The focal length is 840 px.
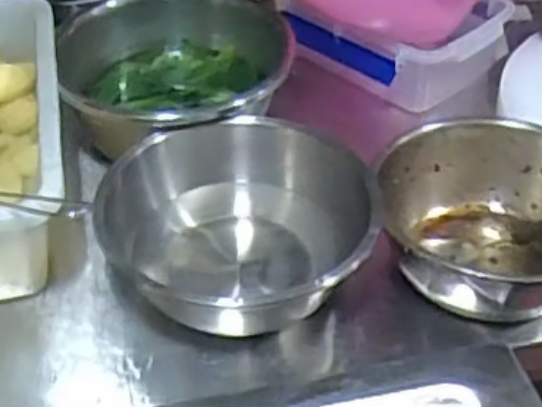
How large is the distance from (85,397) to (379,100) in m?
0.49

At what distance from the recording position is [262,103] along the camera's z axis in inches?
31.96

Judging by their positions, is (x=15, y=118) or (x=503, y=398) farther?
(x=15, y=118)

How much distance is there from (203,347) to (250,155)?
199mm

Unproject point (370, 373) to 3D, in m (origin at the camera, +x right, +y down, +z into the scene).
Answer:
(0.077, 0.134, 0.675)

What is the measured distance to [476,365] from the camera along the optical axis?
0.68 meters

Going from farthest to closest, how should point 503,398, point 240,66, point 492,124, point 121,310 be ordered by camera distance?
point 240,66, point 492,124, point 121,310, point 503,398

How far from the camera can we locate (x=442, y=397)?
0.66 metres

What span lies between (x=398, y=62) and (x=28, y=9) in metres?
0.40

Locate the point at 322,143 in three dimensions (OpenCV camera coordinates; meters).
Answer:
(0.046, -0.056, 0.777)

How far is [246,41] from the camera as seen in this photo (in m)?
0.96

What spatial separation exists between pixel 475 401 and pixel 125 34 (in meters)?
0.54

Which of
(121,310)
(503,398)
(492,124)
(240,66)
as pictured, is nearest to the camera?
(503,398)

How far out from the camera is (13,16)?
0.86 m

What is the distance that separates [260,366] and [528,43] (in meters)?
0.50

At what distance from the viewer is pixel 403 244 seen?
67.7 centimetres

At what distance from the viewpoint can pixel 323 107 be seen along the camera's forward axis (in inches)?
38.86

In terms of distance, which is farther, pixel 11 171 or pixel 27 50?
pixel 27 50

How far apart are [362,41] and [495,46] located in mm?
149

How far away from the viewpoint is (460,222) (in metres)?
0.82

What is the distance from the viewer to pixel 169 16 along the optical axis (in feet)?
3.08

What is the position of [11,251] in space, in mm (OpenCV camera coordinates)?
(-217, 41, 687)

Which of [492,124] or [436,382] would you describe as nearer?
[436,382]
